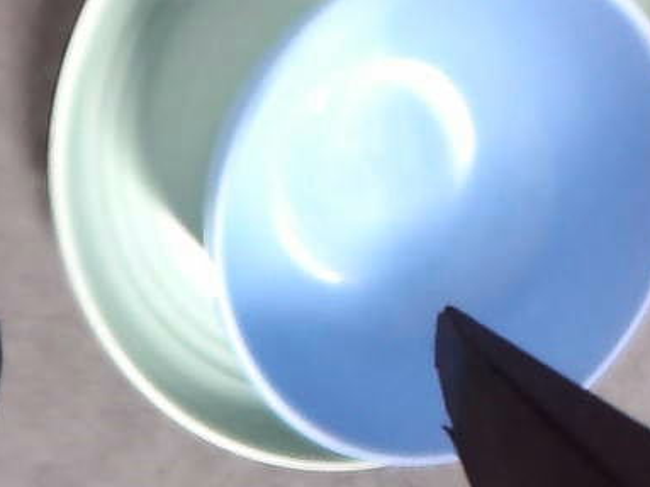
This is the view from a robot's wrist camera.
If you guide a person facing the camera toward the green plate at (158, 80) by clock directions, with 12 straight ahead, is it closer to 3 o'clock or 9 o'clock? 3 o'clock.
To drag the green plate at (158, 80) away from the centre of the photo, which way should it be pulled, left or right? Left.
